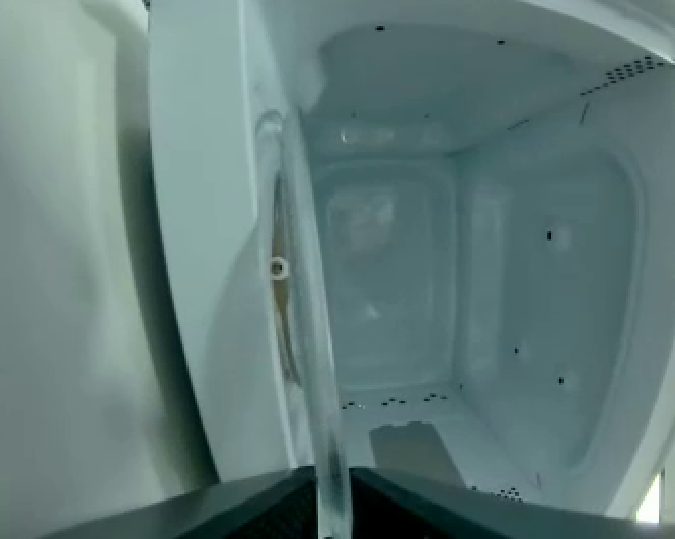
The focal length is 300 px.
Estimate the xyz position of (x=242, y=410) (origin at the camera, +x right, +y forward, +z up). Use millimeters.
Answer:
(-29, 82, -41)

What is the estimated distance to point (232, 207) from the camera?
0.08 m

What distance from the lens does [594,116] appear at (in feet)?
0.45

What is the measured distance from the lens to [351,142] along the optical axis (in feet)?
1.00

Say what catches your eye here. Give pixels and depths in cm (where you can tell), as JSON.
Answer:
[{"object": "turntable plate", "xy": [305, 321]}, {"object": "microwave", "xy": [499, 260], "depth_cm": 29.8}]

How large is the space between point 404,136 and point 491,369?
0.861 ft

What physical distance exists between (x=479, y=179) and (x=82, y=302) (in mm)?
333

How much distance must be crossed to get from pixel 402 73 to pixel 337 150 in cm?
14.5

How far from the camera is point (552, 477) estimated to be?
0.18 m

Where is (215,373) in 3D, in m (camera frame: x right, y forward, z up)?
(-0.035, 0.081, -0.029)

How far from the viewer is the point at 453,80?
0.594 feet

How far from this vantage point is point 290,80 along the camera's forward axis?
0.14m

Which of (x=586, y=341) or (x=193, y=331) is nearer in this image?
(x=193, y=331)

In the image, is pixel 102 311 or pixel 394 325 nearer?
pixel 102 311

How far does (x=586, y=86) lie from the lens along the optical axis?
134mm

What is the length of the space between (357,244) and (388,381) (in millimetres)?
172

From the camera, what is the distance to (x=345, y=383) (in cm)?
35.3

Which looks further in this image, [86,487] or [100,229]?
[100,229]
